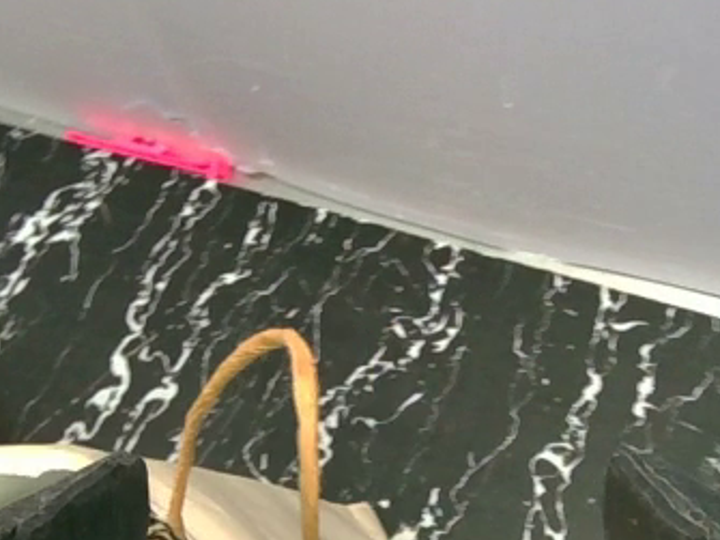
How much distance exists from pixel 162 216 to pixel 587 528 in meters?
0.416

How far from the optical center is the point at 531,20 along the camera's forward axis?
0.453m

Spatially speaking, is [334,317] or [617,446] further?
[334,317]

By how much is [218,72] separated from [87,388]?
25.0 cm

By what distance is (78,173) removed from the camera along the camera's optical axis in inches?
29.71

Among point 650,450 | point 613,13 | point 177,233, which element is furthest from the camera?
point 177,233

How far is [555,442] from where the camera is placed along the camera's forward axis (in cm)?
52.6

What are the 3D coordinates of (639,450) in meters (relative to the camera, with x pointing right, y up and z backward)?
(0.175, -0.113, -0.511)

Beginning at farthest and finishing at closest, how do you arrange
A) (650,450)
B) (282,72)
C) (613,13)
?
(282,72) → (650,450) → (613,13)

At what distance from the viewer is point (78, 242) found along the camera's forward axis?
2.341ft

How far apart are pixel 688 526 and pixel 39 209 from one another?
720 mm

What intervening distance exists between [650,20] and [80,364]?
463mm

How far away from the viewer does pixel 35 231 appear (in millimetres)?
731

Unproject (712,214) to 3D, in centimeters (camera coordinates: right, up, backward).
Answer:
(21.3, 3.4, -50.3)

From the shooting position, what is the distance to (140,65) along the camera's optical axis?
673mm

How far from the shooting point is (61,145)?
777mm

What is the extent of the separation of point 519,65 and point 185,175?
33.4 cm

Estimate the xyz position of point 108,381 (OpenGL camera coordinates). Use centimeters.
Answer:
(-18.6, -8.4, -63.5)

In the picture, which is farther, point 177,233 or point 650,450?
point 177,233

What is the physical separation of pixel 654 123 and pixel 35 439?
0.477 metres

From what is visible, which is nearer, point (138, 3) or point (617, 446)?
point (617, 446)

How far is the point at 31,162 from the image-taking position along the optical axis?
30.50 inches

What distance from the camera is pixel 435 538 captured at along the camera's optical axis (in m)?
0.513
